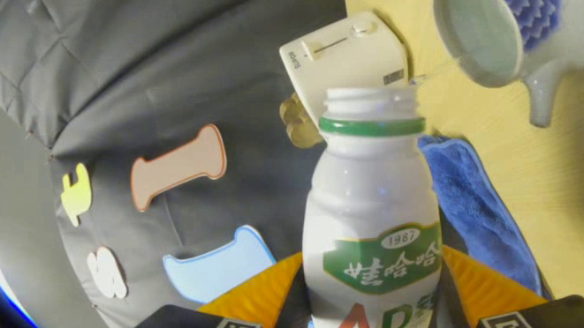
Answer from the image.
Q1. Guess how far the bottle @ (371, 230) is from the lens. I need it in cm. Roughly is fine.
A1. Roughly 9 cm from the viewpoint.

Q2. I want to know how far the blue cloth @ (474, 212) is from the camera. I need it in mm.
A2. 292 mm from the camera.

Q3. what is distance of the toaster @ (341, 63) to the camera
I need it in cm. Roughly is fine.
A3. 34 cm or so.

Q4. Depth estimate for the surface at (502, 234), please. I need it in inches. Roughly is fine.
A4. 10 in, roughly.

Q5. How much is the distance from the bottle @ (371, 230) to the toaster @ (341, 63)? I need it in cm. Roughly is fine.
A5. Estimated: 30 cm.

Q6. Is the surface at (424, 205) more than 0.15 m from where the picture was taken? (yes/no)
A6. no

